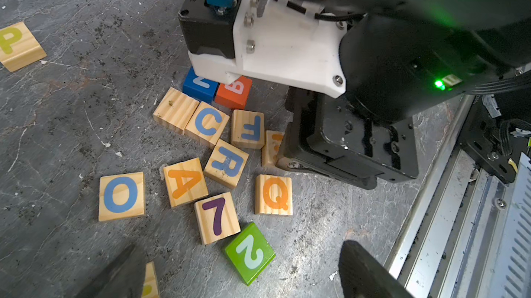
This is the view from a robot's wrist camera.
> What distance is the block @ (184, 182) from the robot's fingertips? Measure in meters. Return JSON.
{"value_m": 0.111}
